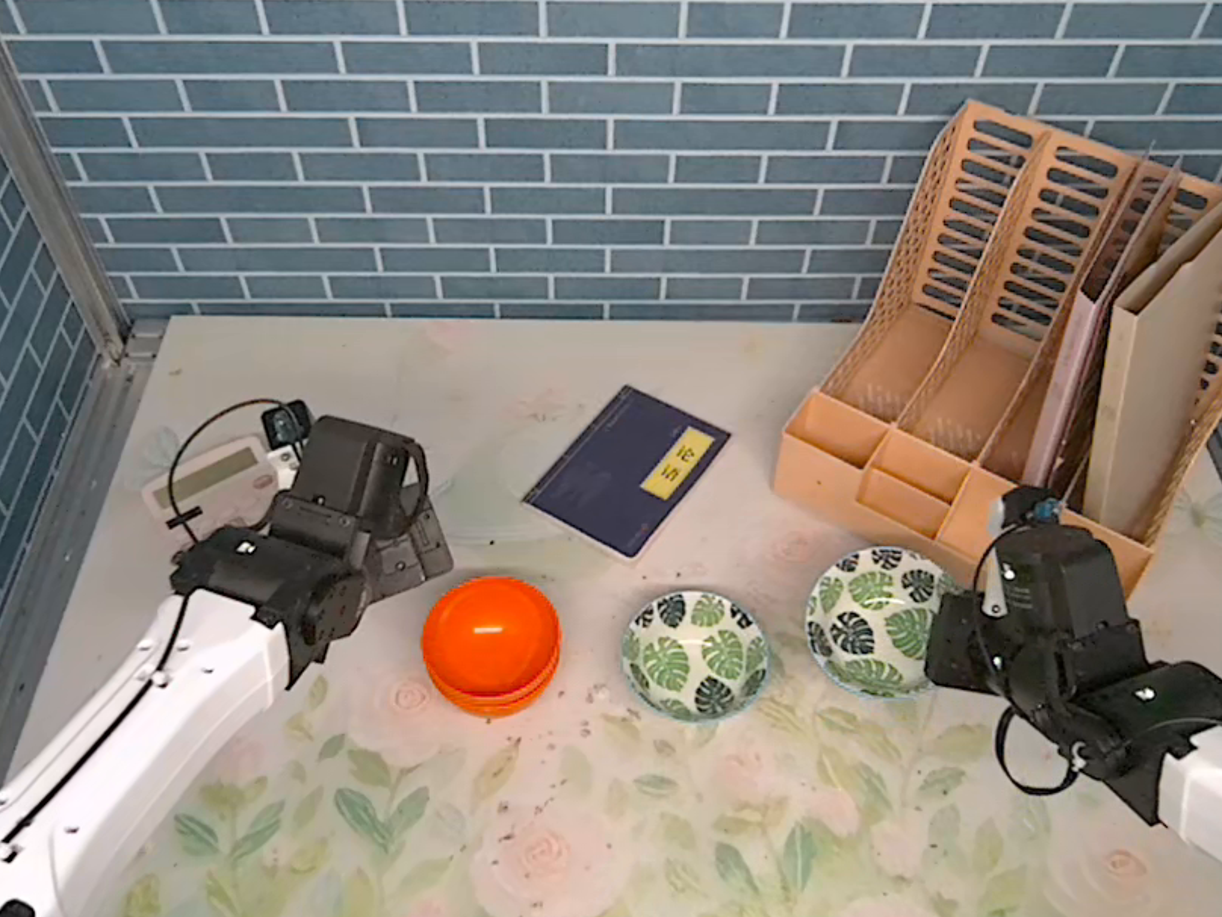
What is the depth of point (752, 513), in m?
1.087
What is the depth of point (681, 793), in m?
0.903
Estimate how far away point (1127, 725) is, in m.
0.592
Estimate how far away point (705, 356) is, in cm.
122.0
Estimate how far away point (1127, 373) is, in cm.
86.2
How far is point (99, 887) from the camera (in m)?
0.461
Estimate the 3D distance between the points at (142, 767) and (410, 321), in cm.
80.0
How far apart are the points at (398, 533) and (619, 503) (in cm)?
35.2
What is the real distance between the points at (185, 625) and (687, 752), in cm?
50.7
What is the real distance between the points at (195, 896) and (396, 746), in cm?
18.4
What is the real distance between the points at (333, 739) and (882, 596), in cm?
47.0
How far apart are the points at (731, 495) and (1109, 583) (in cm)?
48.5
